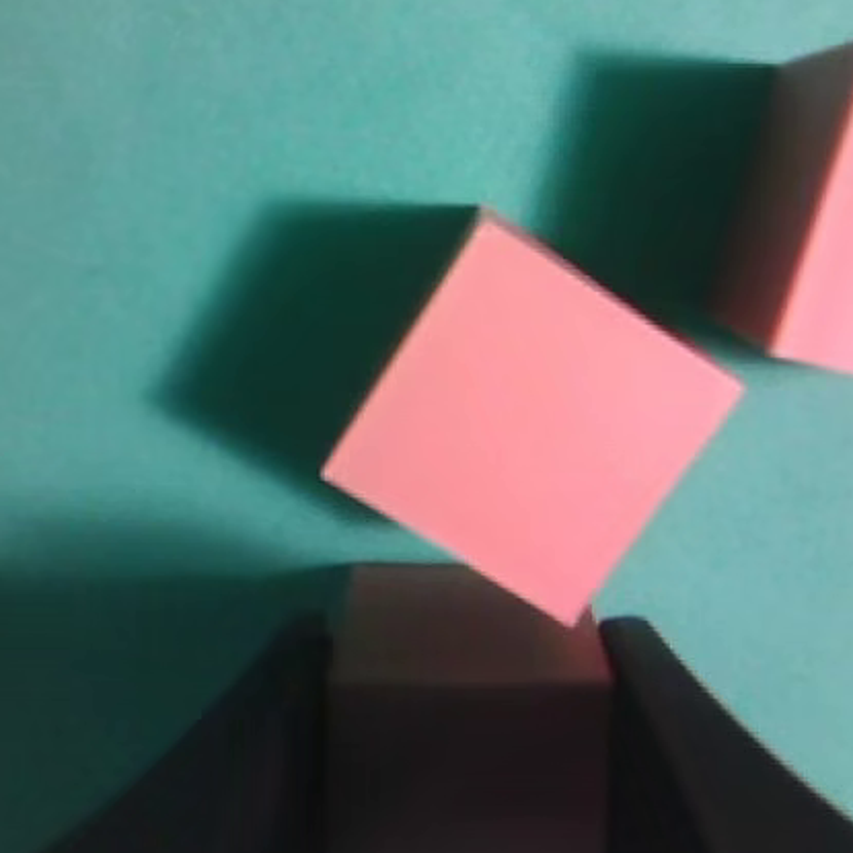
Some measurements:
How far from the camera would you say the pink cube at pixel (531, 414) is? 99 mm
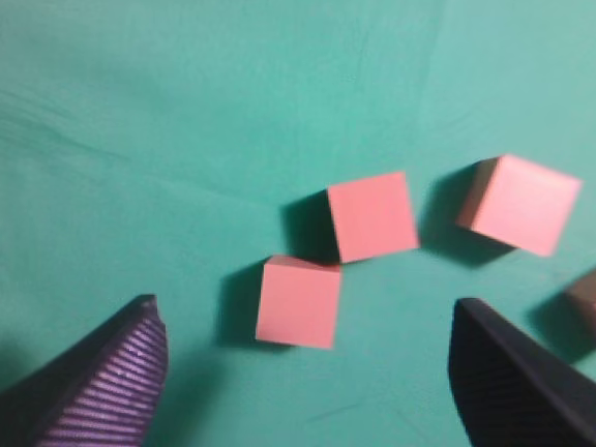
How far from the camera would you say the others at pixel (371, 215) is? 199 mm
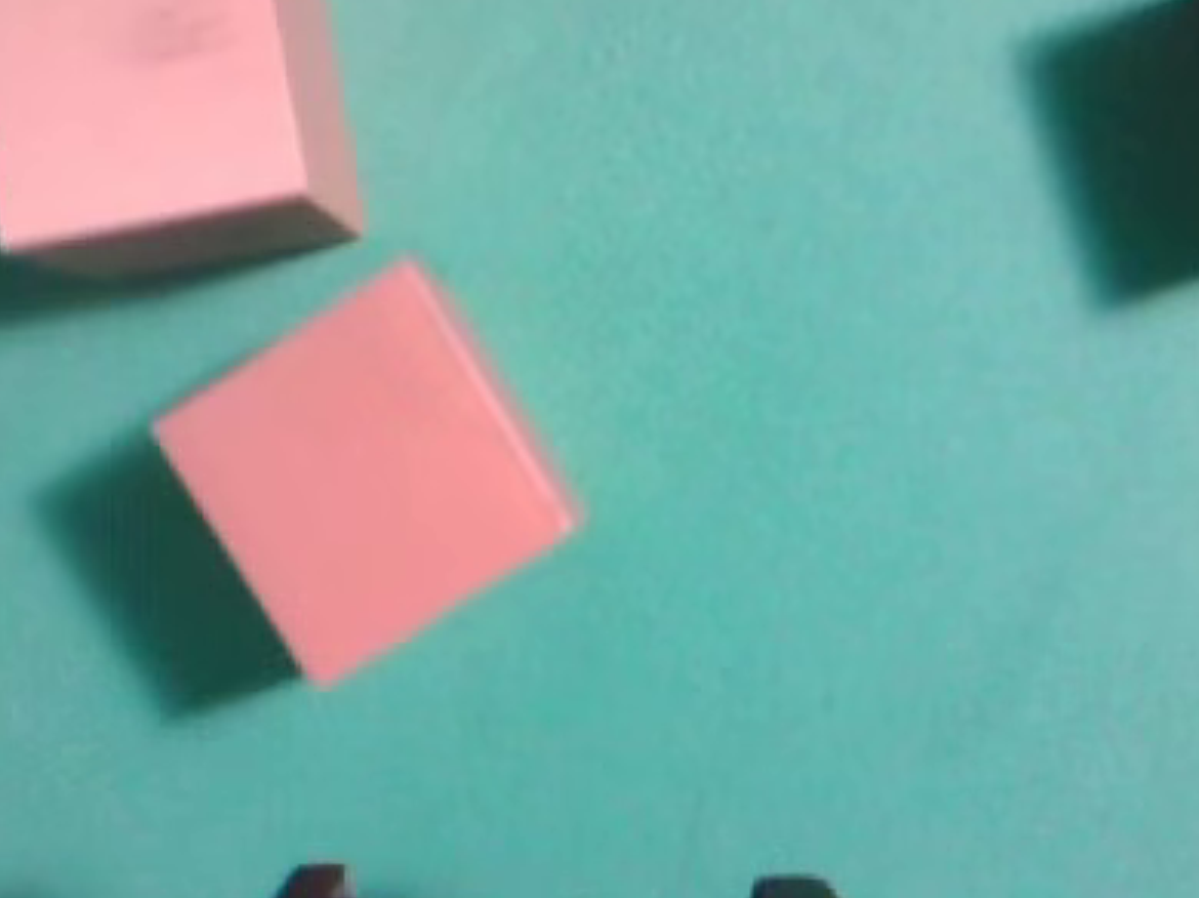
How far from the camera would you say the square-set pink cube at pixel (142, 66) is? 141 mm
